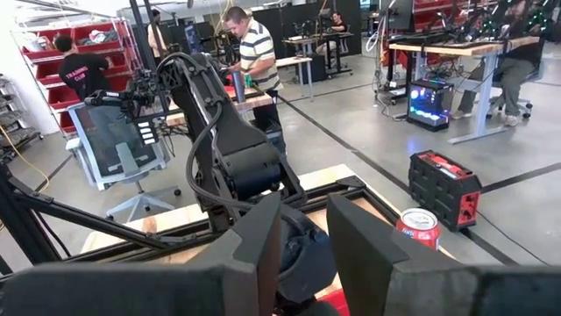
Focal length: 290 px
From the look of it, the red soda can @ (421, 226) is 45 cm from the camera.
Between the spot at pixel (484, 97) and the spot at pixel (542, 249), the more distant from the lens is the spot at pixel (484, 97).
Comparing how far the spot at pixel (338, 120) and the spot at pixel (105, 136) are from the camera, the nearer is the spot at pixel (105, 136).
Measured from the camera, the spot at pixel (94, 39) is 389 cm away.
From the look of it, the spot at pixel (339, 82) is 589 cm from the camera.
The real-world distance between the red soda can @ (421, 226) and the spot at pixel (94, 39) is approximately 475 cm.
Relative to the camera, the spot at pixel (371, 17) sits at a depth of 572 cm.
The direct distance between the spot at pixel (105, 136) and the spot at pixel (338, 120) works out to 290 cm.
